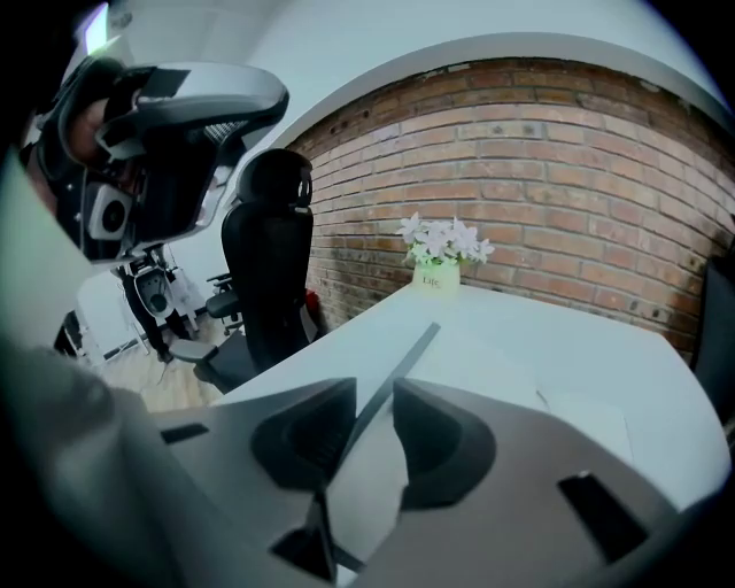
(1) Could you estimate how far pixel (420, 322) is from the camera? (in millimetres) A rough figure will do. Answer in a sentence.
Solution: In camera coordinates, pixel (420, 322) has a depth of 321mm.
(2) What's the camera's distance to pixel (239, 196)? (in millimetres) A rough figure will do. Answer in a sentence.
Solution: The range from the camera to pixel (239, 196) is 339mm.
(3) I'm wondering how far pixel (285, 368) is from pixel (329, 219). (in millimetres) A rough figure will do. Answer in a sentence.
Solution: In the real scene, pixel (329, 219) and pixel (285, 368) are separated by 749mm, point to point.
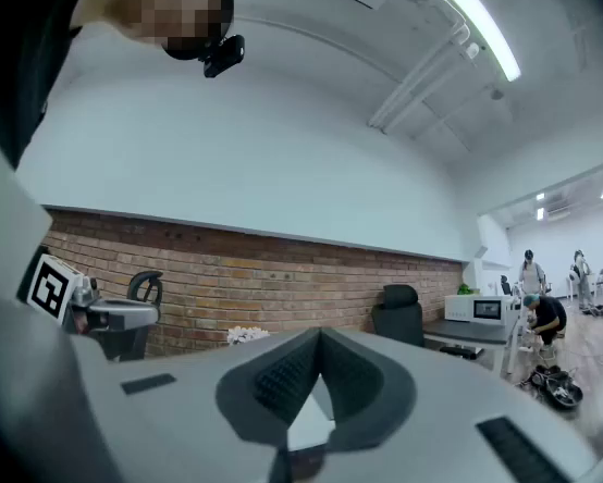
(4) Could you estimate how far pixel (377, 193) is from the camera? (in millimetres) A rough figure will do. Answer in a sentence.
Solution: In camera coordinates, pixel (377, 193) has a depth of 1242mm.
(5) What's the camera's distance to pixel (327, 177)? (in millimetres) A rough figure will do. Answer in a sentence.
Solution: The range from the camera to pixel (327, 177) is 1104mm.
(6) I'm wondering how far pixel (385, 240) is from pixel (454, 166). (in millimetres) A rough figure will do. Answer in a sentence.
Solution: In the real scene, pixel (454, 166) and pixel (385, 240) are separated by 2531mm, point to point.
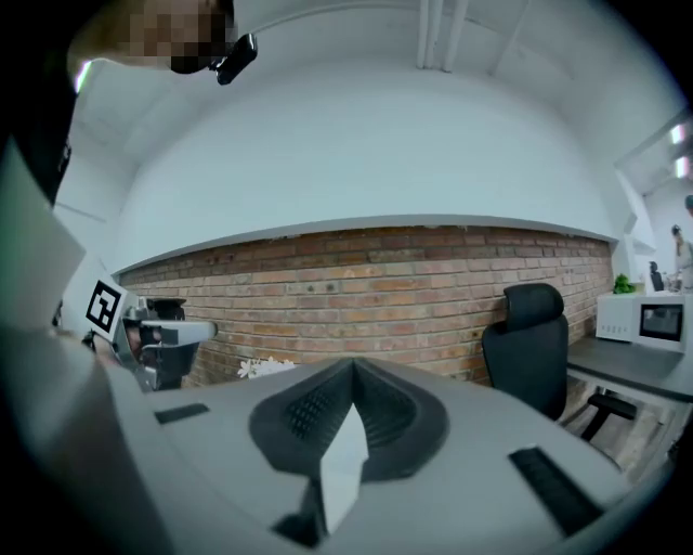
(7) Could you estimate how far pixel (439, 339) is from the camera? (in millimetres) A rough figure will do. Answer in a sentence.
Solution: In camera coordinates, pixel (439, 339) has a depth of 594mm.
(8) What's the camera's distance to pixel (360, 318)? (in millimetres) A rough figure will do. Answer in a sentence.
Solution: The range from the camera to pixel (360, 318) is 640mm.
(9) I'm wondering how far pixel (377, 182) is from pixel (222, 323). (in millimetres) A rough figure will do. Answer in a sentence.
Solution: In the real scene, pixel (222, 323) and pixel (377, 182) are separated by 985mm, point to point.
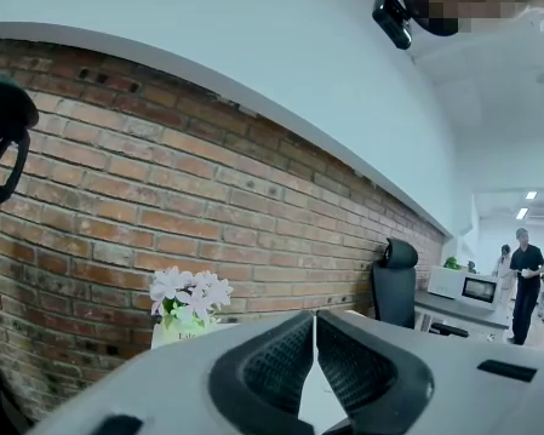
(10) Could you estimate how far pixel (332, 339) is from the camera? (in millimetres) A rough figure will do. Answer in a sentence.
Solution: In camera coordinates, pixel (332, 339) has a depth of 81mm.
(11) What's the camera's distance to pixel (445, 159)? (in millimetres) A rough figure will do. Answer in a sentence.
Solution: The range from the camera to pixel (445, 159) is 1401mm.
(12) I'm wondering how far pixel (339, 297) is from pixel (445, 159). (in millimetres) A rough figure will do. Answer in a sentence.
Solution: In the real scene, pixel (445, 159) and pixel (339, 297) are separated by 1972mm, point to point.
